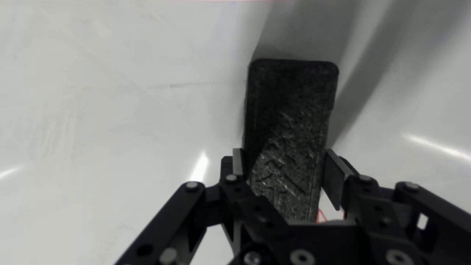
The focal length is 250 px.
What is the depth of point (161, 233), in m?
0.09
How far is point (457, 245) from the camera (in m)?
0.09
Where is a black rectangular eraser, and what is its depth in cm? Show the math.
Position in the image: (287, 133)
Edge pixels: (243, 133), (325, 142)
Apparent size = sqrt((325 - 243)^2 + (142 - 133)^2) = 82 px
Actual size ≈ 4.9 cm
Distance from the camera = focal length * actual size / apparent size = 250 * 4.9 / 82 = 14.9 cm
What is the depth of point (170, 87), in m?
0.17
